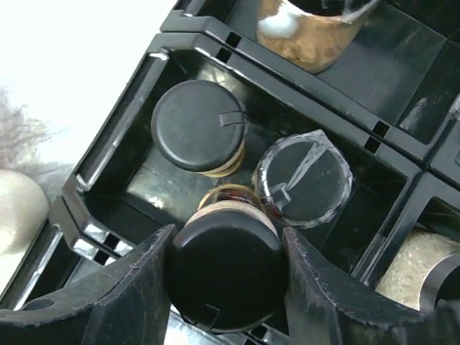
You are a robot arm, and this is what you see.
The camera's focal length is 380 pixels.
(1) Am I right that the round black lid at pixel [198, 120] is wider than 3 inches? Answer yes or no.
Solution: No
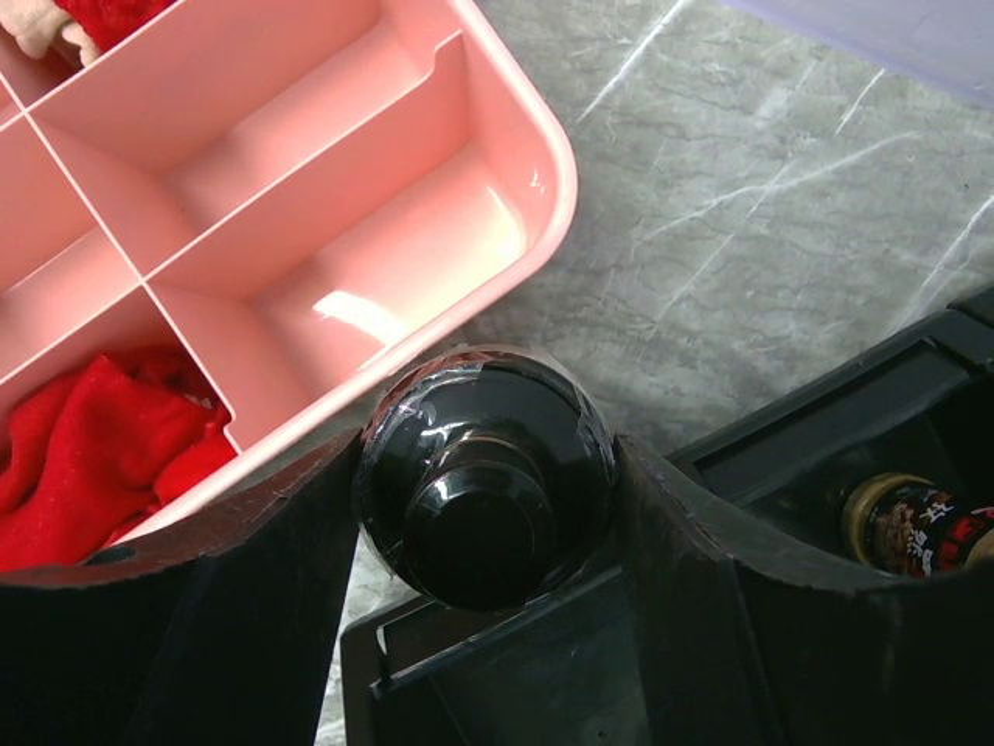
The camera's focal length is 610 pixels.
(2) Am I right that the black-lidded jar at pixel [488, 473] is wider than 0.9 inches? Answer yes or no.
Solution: Yes
